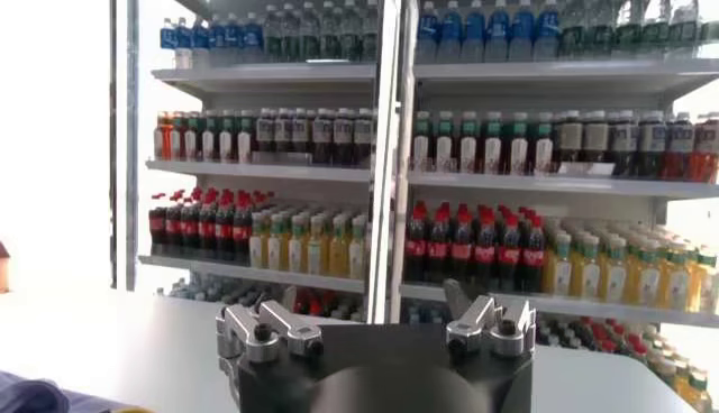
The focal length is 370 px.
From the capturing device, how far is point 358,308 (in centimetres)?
137.9

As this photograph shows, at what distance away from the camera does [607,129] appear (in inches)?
41.77

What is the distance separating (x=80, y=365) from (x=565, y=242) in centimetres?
113.5

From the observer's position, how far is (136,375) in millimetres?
488

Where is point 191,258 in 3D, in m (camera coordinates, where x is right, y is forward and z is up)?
(-0.630, 1.360, -0.175)

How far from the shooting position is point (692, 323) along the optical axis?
1.00m

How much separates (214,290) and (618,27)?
1.61m

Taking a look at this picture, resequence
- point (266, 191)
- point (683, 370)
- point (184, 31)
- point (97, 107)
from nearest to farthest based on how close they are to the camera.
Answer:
1. point (683, 370)
2. point (184, 31)
3. point (266, 191)
4. point (97, 107)

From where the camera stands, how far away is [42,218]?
2.35 m

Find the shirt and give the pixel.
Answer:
(28, 395)

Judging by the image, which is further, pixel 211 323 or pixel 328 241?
pixel 328 241

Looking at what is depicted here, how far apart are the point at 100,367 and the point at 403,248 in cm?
83.8

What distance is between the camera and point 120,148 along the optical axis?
213.9cm

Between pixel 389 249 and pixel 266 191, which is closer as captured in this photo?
pixel 389 249

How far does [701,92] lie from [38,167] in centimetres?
334.6

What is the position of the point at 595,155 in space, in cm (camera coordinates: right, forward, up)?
(67.9, 108.2, 16.2)

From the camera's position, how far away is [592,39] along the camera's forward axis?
1.09m

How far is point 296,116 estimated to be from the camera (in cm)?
128.8
